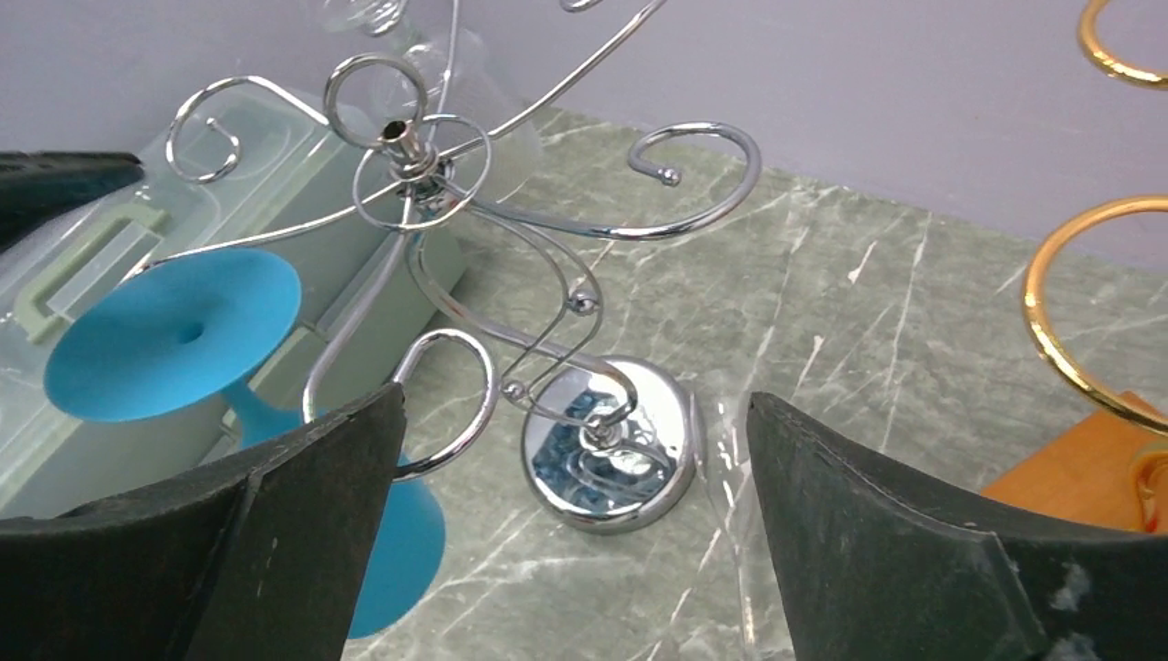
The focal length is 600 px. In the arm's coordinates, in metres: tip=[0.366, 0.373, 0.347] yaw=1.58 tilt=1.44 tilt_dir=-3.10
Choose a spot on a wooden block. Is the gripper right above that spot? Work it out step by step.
Wooden block: pixel (1068, 482)
Going straight down, the gripper lands at: (712, 599)
Gap right in the image: about 0.238 m
Gap up in the image: about 0.059 m
Image right, in the arm's axes = (cos(yaw), sin(yaw)) = (cos(1.58), sin(1.58)) = (-0.009, 1.000)
Image up, in the arm's axes = (-sin(yaw), cos(yaw)) = (-1.000, -0.009)
Move = gap right * image right + gap up * image up = 0.238 * (-0.009, 1.000) + 0.059 * (-1.000, -0.009) = (-0.061, 0.237) m
Target = tip + move = (0.366, 0.373) + (-0.061, 0.237) = (0.305, 0.610) m
Length of the move = sqrt((-0.061)^2 + 0.237^2) = 0.245 m
Lined up (within 0.02 m)? 0.245 >= 0.02, so no
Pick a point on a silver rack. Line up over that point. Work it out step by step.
Silver rack: pixel (614, 427)
Going straight down, the gripper lands at: (712, 599)
Gap right in the image: about -0.058 m
Gap up in the image: about 0.119 m
Image right, in the arm's axes = (cos(yaw), sin(yaw)) = (cos(1.58), sin(1.58)) = (-0.009, 1.000)
Image up, in the arm's axes = (-sin(yaw), cos(yaw)) = (-1.000, -0.009)
Move = gap right * image right + gap up * image up = -0.058 * (-0.009, 1.000) + 0.119 * (-1.000, -0.009) = (-0.118, -0.059) m
Target = tip + move = (0.366, 0.373) + (-0.118, -0.059) = (0.248, 0.314) m
Length of the move = sqrt((-0.118)^2 + (-0.059)^2) = 0.132 m
Already lined up (within 0.02 m)? 0.132 >= 0.02, so no
